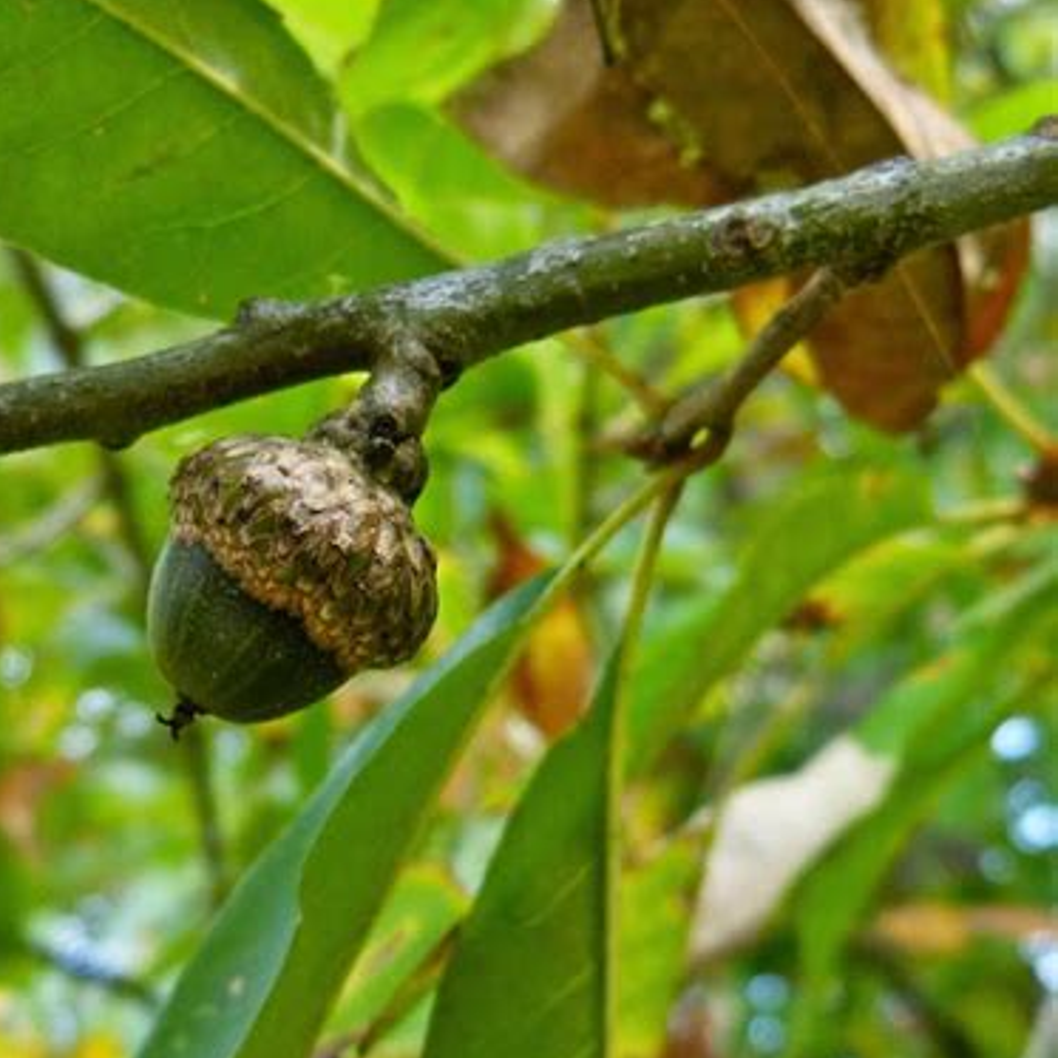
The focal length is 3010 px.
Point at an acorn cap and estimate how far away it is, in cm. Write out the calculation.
Position in the image: (313, 543)
Edges: (191, 455), (426, 631)
Apparent size = sqrt((426 - 191)^2 + (631 - 455)^2) = 294 px
True size ≈ 1.4 cm
Depth = focal length * true size / apparent size = 3010 * 1.4 / 294 = 14.3 cm
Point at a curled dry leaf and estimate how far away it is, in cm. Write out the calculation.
Position in the image: (778, 841)
Edges: (690, 960), (863, 747)
Apparent size = sqrt((863 - 690)^2 + (960 - 747)^2) = 274 px
True size ≈ 2.2 cm
Depth = focal length * true size / apparent size = 3010 * 2.2 / 274 = 24.2 cm
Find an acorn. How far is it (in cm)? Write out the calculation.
Position in the image: (293, 565)
Edges: (168, 724), (429, 401)
Apparent size = sqrt((429 - 168)^2 + (724 - 401)^2) = 415 px
True size ≈ 2.0 cm
Depth = focal length * true size / apparent size = 3010 * 2.0 / 415 = 14.5 cm
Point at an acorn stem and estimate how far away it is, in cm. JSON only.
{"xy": [390, 418], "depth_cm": 14.3}
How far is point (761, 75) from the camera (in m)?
0.177
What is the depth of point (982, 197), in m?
0.148
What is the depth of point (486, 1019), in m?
0.174
